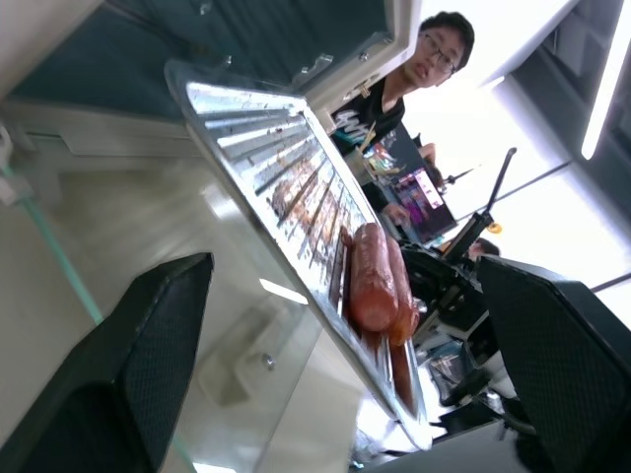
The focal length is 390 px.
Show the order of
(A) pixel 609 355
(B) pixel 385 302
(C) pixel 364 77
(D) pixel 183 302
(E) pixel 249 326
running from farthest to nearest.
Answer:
(C) pixel 364 77 → (E) pixel 249 326 → (B) pixel 385 302 → (D) pixel 183 302 → (A) pixel 609 355

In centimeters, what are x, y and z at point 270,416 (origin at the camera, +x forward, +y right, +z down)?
(23.9, -2.8, 11.1)

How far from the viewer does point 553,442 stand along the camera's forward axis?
0.230 ft

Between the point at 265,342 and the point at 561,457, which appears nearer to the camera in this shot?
the point at 561,457

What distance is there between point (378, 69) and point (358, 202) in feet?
0.502

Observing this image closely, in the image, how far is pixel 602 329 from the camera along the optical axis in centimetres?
6.3

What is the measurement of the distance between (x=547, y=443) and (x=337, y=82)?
1.269 feet

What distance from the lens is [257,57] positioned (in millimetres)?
390

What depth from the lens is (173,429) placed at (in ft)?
0.247

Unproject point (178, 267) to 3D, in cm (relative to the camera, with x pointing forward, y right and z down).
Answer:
(8.2, -2.9, 0.6)

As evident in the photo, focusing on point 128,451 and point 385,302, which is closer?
point 128,451

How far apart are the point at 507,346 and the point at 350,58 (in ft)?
1.227

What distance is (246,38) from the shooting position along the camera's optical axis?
363 millimetres

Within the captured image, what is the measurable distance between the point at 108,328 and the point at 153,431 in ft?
0.066

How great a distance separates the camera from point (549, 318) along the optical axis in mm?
72

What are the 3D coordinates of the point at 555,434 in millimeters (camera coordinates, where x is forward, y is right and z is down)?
(70, 44, 36)

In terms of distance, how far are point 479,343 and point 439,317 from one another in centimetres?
3.8

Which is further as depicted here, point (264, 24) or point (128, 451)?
point (264, 24)

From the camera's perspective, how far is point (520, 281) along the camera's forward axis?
0.269 feet

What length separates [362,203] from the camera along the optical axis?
0.351 metres

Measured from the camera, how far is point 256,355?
0.844 feet

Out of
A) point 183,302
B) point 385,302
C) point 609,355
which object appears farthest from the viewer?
point 385,302
